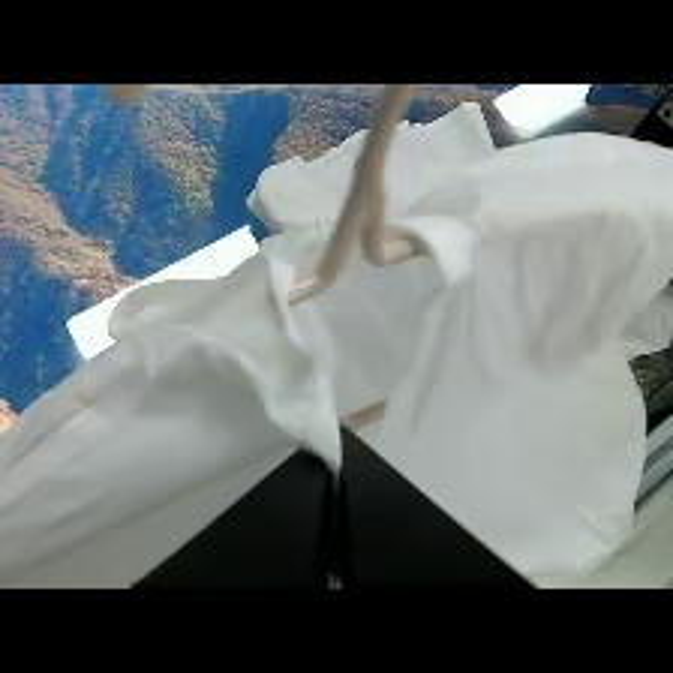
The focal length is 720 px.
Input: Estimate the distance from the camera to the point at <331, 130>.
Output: 27.7 inches.
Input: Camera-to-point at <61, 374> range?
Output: 22.8 inches.
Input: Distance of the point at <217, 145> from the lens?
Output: 26.6 inches.
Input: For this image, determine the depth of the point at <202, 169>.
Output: 26.2 inches.
